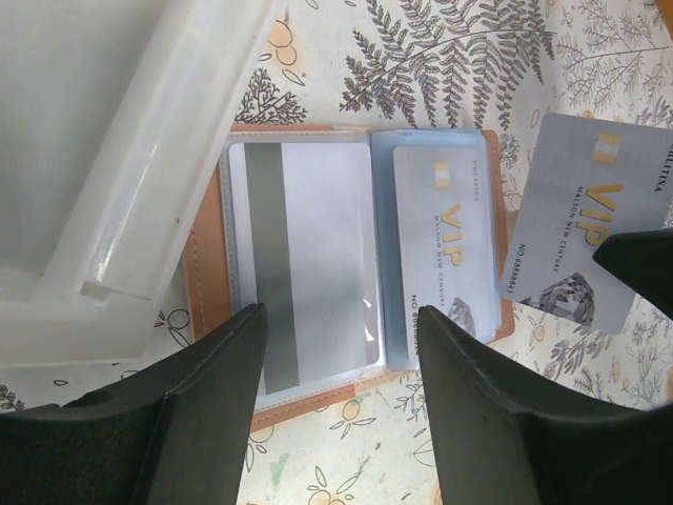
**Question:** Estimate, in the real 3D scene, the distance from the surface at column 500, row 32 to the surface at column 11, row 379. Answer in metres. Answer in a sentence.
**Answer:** The direct distance between the surface at column 500, row 32 and the surface at column 11, row 379 works out to 0.250 m.

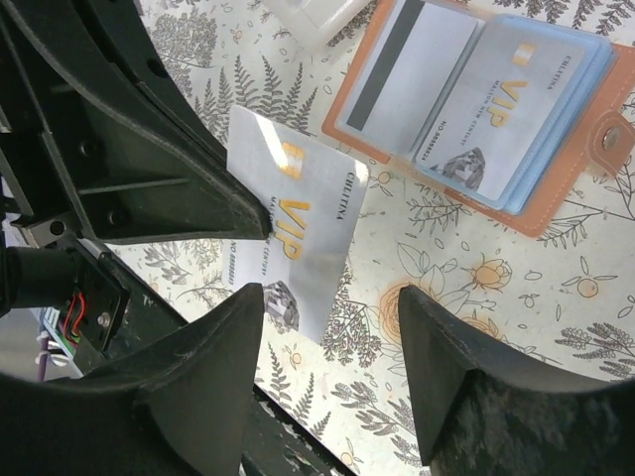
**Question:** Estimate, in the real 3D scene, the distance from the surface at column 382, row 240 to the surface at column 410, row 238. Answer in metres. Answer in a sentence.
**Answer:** The direct distance between the surface at column 382, row 240 and the surface at column 410, row 238 works out to 0.019 m.

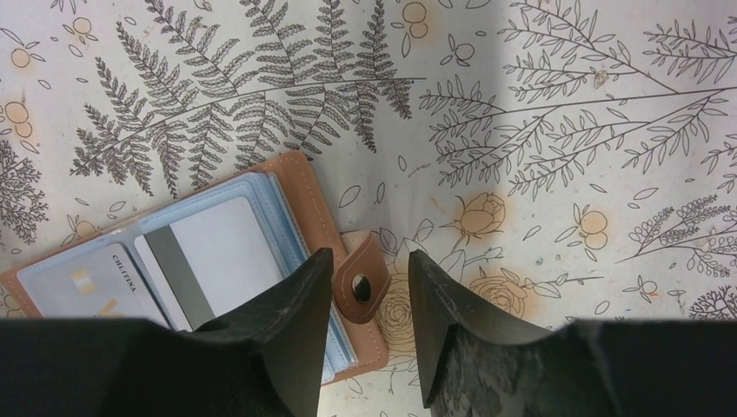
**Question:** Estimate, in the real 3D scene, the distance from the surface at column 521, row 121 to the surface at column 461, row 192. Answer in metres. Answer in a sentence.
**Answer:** The direct distance between the surface at column 521, row 121 and the surface at column 461, row 192 works out to 0.036 m.

